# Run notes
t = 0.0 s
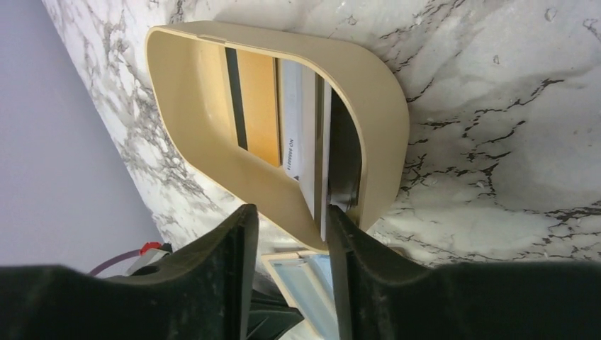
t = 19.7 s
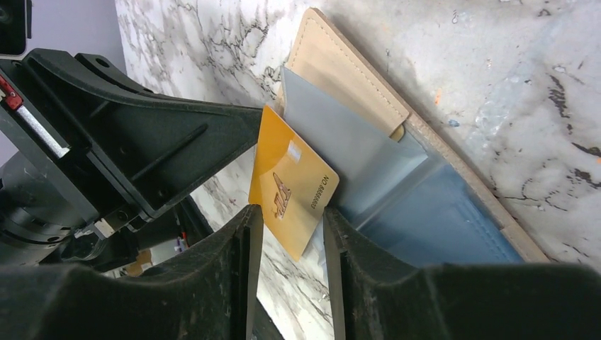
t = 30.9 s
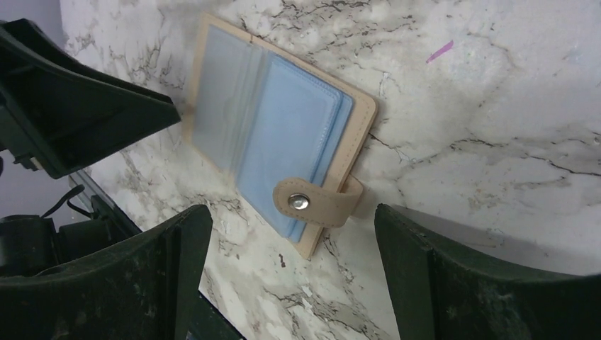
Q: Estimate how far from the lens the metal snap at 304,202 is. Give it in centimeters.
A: 14.2 centimeters
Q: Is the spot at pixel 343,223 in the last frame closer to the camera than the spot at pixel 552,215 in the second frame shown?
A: nope
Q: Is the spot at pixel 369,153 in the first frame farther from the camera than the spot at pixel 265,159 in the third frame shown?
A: nope
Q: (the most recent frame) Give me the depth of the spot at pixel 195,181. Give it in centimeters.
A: 27.9 centimeters
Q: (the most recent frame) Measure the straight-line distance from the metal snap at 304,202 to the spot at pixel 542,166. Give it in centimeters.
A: 9.2 centimeters
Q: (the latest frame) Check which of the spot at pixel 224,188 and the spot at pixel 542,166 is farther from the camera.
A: the spot at pixel 224,188
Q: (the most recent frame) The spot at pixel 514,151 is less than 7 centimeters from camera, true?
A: nope
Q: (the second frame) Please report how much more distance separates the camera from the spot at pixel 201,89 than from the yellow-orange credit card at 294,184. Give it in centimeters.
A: 10.6 centimeters
